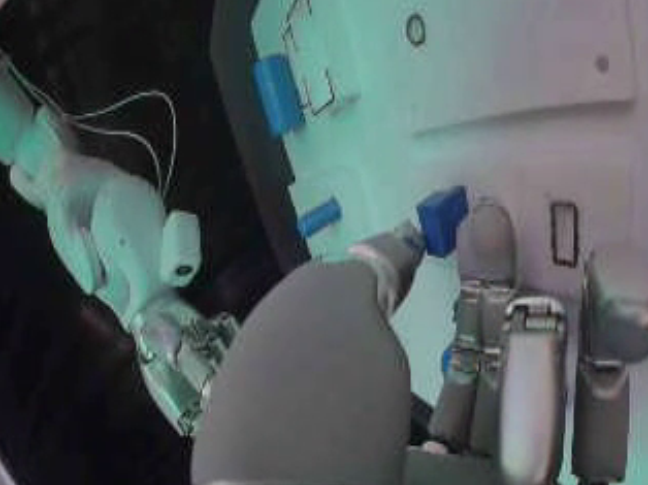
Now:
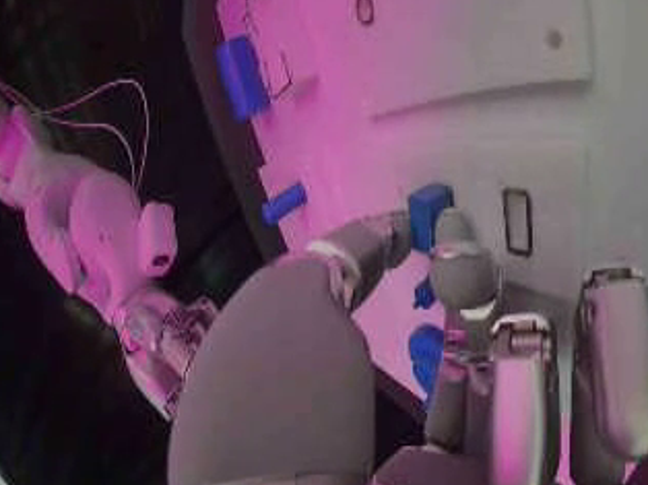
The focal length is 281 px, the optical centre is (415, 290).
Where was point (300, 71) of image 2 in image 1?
[343, 88]
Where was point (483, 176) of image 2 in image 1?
[531, 190]
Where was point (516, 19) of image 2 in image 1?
[566, 45]
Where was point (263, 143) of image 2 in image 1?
[294, 161]
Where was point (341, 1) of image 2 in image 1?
[391, 21]
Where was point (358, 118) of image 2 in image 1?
[401, 136]
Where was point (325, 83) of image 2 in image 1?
[368, 101]
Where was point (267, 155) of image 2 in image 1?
[298, 173]
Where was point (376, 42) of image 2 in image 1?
[426, 62]
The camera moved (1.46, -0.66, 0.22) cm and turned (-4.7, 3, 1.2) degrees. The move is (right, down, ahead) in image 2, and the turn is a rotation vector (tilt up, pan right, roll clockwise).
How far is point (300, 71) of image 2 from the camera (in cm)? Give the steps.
Match in image 1: (343, 88)
Lens distortion: too large to triangulate
Depth by eye ≈ 14.1 cm
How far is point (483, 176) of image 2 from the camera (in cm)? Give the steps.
Match in image 1: (531, 190)
Lens distortion: too large to triangulate
Depth by eye ≈ 10.4 cm
